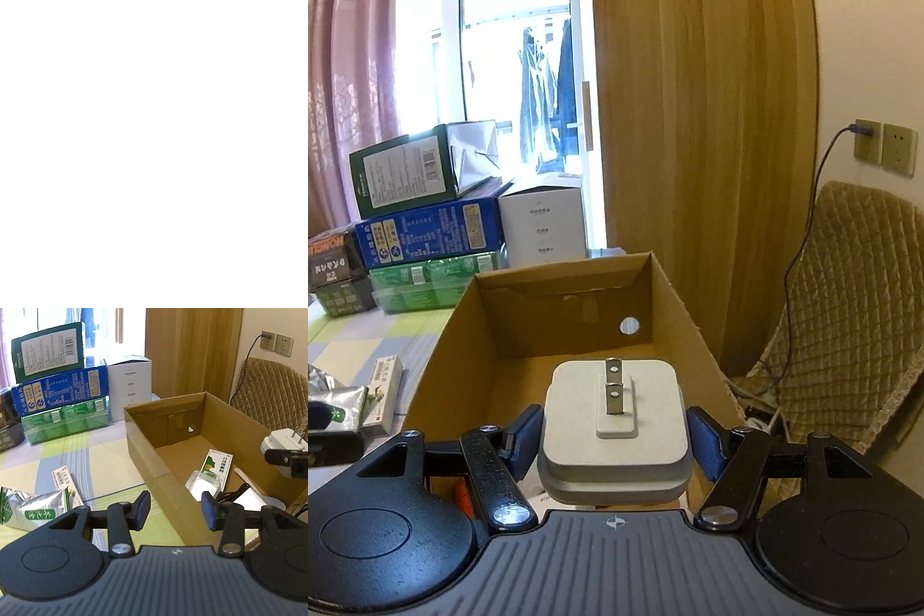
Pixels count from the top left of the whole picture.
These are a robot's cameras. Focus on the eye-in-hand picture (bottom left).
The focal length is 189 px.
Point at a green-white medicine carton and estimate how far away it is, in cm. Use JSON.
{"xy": [217, 466], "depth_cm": 38.6}
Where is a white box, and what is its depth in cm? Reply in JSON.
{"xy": [130, 387], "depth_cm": 52.2}
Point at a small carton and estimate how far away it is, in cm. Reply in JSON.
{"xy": [62, 479], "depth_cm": 33.0}
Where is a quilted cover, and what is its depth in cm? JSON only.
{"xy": [276, 399], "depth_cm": 68.7}
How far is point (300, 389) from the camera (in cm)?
57.6
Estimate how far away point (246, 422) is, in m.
0.37
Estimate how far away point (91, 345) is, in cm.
158.3
